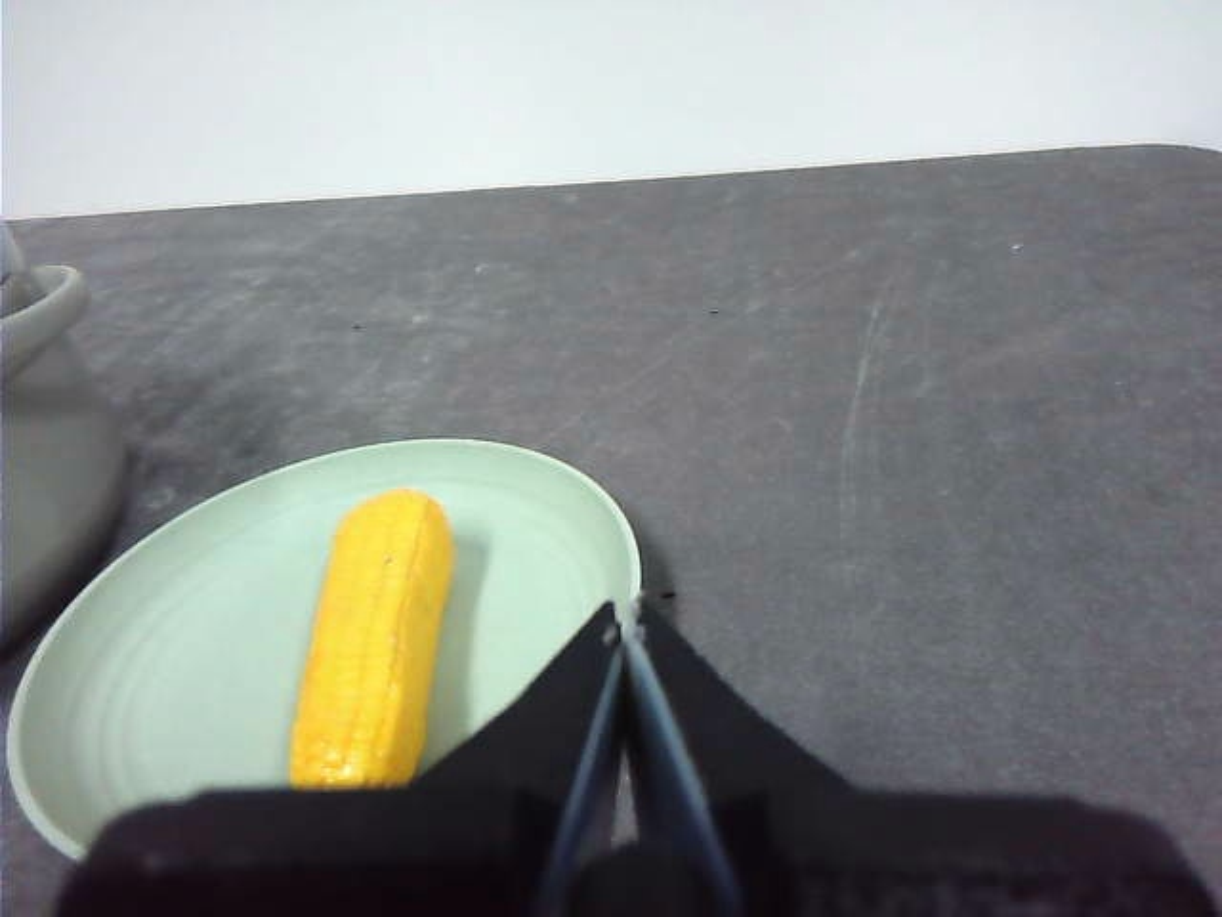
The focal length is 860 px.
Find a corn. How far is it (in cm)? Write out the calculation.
Location: (363, 702)
Opposite edges: (314, 632), (435, 651)
Apparent size = sqrt((435 - 314)**2 + (651 - 632)**2) = 122 px
True size ~ 3.7 cm
Distance = focal length * true size / apparent size = 860 * 3.7 / 122 = 26.1 cm
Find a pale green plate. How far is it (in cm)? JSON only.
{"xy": [159, 692], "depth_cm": 29.5}
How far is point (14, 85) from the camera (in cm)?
80.3
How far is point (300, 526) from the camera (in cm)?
35.8
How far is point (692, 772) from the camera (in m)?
0.082
